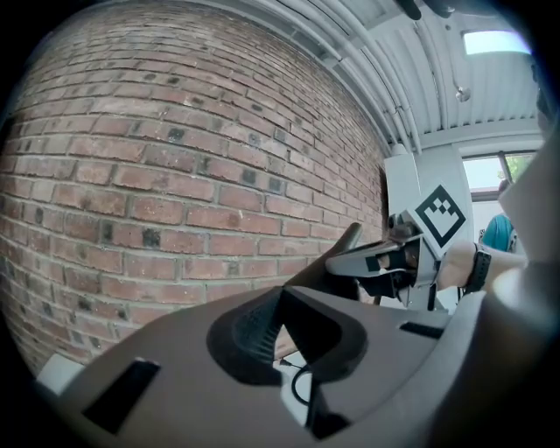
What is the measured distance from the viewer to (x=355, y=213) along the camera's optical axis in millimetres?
656

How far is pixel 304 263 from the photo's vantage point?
429 mm

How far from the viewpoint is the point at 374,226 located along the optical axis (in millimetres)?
831

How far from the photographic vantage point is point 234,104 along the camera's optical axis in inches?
11.47

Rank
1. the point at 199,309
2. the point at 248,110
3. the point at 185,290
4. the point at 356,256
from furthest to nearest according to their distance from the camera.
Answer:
1. the point at 248,110
2. the point at 185,290
3. the point at 356,256
4. the point at 199,309

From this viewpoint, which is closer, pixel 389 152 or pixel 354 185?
pixel 354 185

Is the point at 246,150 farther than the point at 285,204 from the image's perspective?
No

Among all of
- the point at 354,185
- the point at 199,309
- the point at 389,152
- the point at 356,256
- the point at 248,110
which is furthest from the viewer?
the point at 389,152

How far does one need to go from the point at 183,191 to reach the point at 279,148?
0.980ft

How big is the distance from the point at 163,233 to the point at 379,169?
1500 mm

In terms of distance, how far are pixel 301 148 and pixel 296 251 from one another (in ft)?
1.19

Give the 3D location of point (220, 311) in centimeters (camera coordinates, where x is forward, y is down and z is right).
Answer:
(6.6, 5.2, -3.6)

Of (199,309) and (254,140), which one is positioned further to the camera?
(254,140)

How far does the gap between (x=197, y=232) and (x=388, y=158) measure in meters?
1.45

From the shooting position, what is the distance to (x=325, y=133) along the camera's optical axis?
20.70 inches

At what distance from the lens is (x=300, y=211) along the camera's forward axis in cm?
42.4

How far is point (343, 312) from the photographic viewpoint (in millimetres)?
63

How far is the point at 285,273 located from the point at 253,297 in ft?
1.03

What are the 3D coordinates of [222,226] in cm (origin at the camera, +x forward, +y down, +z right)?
(28.6, 0.5, -13.3)

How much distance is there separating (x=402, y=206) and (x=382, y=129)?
1304 mm

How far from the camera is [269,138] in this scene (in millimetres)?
359

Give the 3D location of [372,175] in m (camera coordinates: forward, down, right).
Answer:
(0.863, -0.375, 0.700)

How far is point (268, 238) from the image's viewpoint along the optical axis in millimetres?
354
